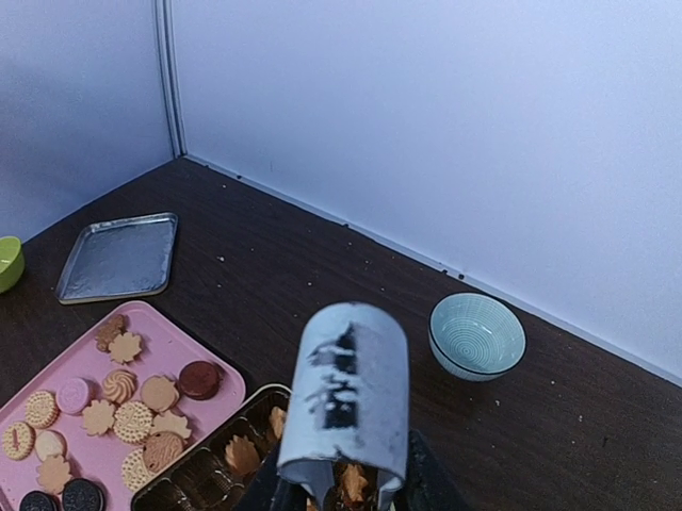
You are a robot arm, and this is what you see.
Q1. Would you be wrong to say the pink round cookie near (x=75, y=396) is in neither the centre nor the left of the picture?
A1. Yes

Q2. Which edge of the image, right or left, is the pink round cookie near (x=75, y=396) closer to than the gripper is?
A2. Left

